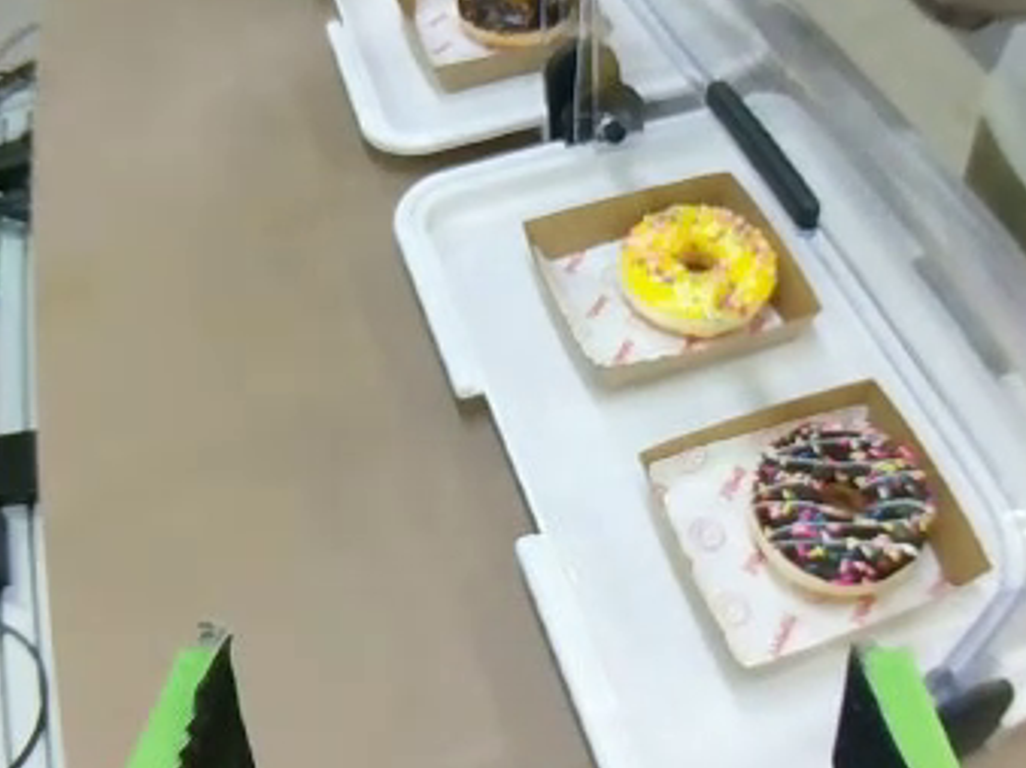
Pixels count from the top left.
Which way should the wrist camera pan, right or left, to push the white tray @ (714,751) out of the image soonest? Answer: Left.
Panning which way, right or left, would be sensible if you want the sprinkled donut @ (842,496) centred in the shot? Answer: Right.
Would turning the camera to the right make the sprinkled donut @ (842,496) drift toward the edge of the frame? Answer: No.
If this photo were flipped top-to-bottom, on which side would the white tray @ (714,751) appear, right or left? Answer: Right.
